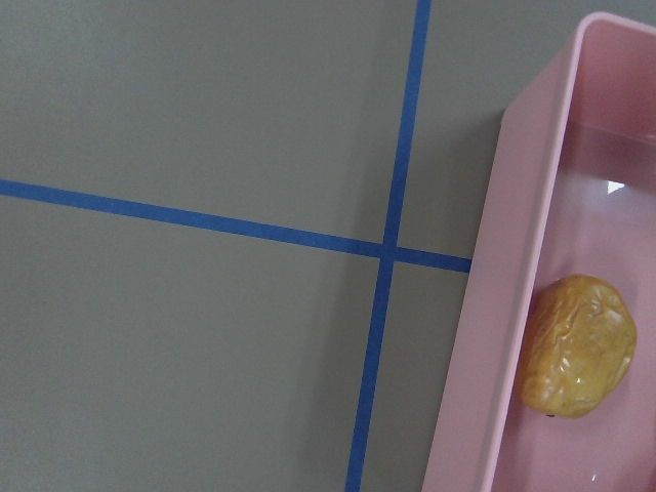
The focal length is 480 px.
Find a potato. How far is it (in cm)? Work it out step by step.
Position in the image: (574, 343)
Opposite edges: (561, 416), (595, 278)
Apparent span = √((595 - 561)² + (416 - 278)²) = 142 px
Physical span ≈ 9.1 cm
Depth = focal length · physical span / apparent span = 480 · 9.1 / 142 = 30.8 cm
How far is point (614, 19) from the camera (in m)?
0.25
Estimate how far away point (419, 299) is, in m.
0.33
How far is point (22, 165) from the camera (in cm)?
31.0
